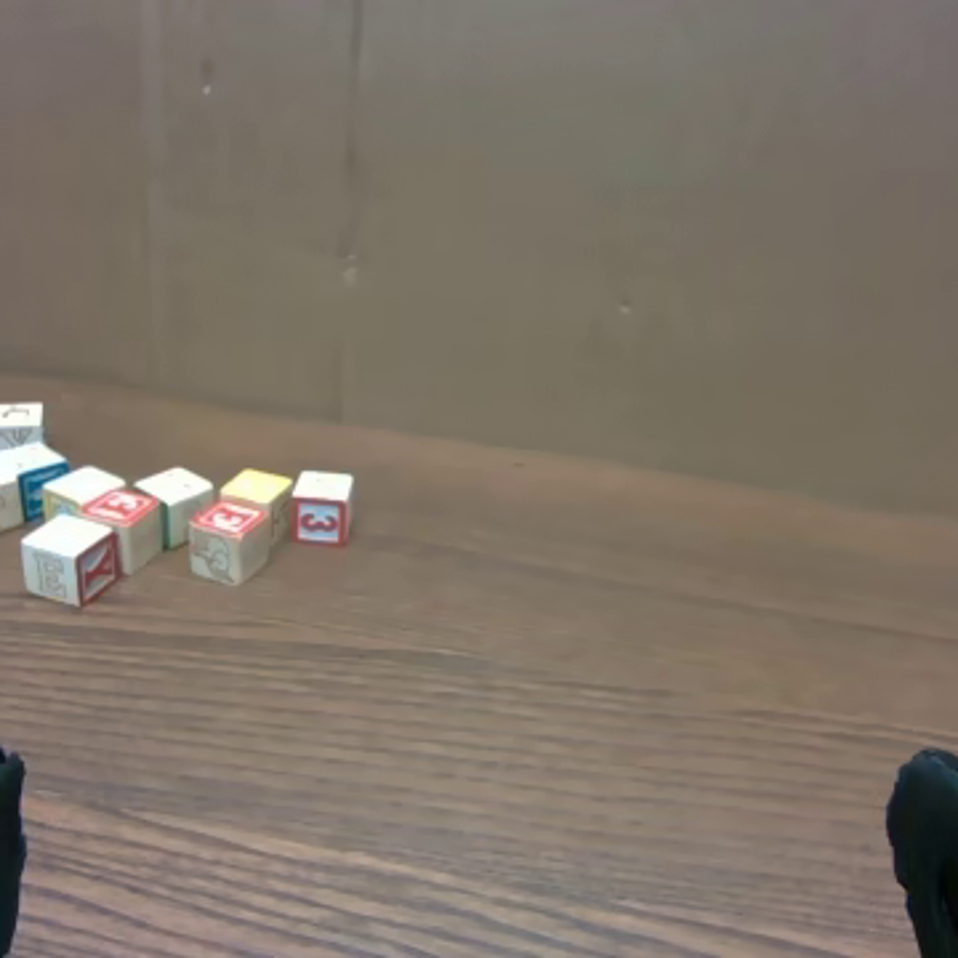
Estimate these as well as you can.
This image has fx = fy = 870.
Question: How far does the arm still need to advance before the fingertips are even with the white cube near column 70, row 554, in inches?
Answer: 10.7

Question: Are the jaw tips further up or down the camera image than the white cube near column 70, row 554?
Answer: down

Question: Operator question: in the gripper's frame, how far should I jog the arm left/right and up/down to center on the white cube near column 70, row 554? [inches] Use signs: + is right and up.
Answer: [-7.5, -5.0]

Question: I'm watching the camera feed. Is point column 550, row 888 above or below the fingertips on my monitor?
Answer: below

